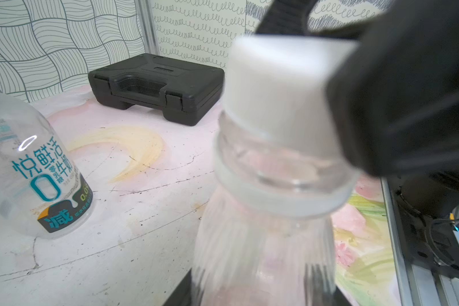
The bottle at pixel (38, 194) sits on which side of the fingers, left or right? Left
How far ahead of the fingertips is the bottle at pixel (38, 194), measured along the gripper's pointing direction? 0.088m
